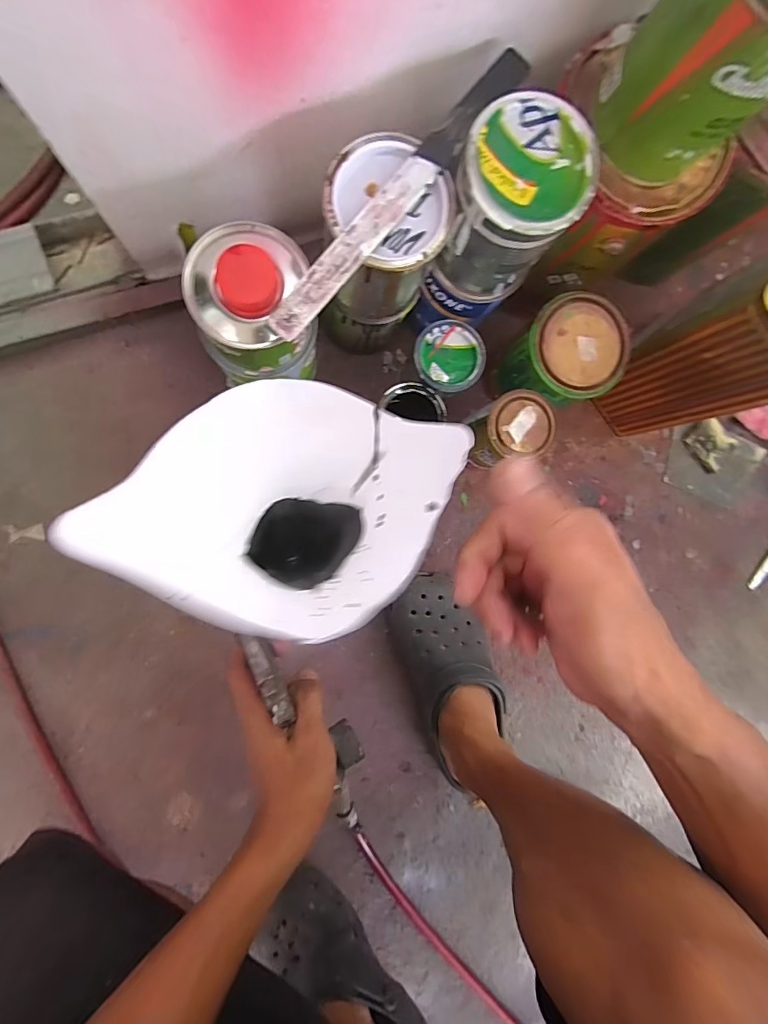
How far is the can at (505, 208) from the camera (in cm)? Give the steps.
Endpoints: (549, 92), (476, 326)
True size ≈ 22.1 cm
Apparent size = √((549 − 476)² + (326 − 92)²) = 245 px
Focal length ≈ 450 px
Distance from the camera = focal length × true size ÷ apparent size = 450 × 22.1 ÷ 245 = 40.6 cm
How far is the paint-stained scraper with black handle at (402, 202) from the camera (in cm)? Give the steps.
Endpoints: (521, 55), (275, 334)
True size ≈ 28.7 cm
Apparent size = √((521 − 275)² + (334 − 55)²) = 372 px
Distance from the camera = focal length × true size ÷ apparent size = 450 × 28.7 ÷ 372 = 34.7 cm
